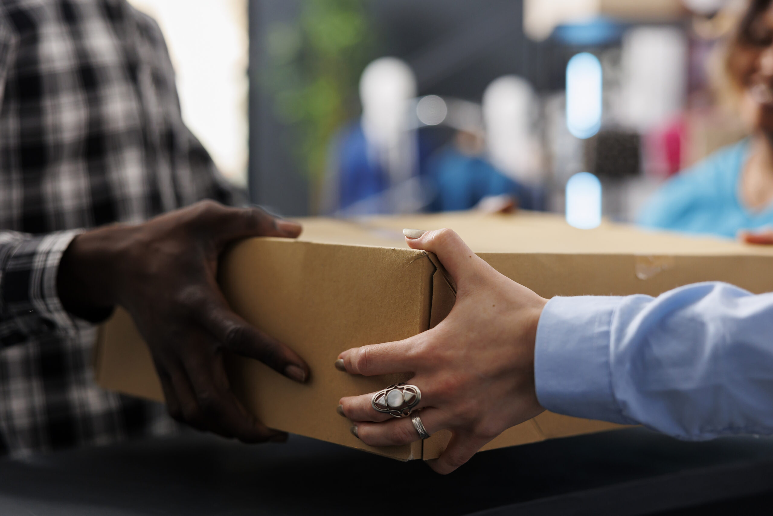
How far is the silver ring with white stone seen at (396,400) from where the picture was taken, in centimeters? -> It's roughly 72.0 centimeters from the lens.
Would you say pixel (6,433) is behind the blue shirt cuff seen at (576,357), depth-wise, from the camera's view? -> Yes
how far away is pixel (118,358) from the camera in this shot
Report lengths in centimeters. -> I'd say 95.5 centimeters.
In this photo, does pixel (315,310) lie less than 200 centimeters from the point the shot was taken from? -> Yes
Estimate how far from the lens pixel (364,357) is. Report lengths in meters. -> 0.737 meters from the camera.
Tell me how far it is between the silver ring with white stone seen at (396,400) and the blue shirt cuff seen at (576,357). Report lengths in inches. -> Roughly 5.6 inches.
